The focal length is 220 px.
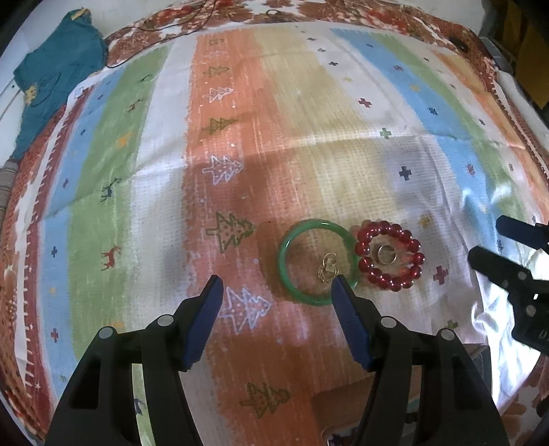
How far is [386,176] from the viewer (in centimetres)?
20.3

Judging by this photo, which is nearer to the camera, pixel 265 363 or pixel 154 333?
pixel 154 333

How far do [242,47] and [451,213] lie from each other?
426mm

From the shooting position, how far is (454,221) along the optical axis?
18.5cm

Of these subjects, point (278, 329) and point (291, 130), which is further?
point (291, 130)

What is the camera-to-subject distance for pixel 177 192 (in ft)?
0.655

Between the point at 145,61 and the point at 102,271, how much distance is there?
17.71 inches

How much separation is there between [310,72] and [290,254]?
10.73 inches

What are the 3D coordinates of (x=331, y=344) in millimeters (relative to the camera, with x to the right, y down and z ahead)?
(46, 100, 154)

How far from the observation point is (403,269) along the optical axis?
17.3 cm

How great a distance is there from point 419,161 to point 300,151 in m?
0.146

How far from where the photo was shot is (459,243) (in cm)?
17.5

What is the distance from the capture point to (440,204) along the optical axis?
0.630ft

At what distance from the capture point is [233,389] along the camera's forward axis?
135 millimetres

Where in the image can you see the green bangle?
[317, 262]

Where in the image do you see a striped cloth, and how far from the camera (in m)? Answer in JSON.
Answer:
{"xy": [290, 116], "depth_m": 0.234}

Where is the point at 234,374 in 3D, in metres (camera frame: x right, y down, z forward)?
(-0.032, 0.121, 0.141)

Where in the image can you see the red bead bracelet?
(389,254)

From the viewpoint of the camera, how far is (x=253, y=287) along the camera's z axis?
17.0 cm

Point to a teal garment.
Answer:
(57, 74)

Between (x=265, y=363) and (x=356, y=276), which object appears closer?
(x=265, y=363)
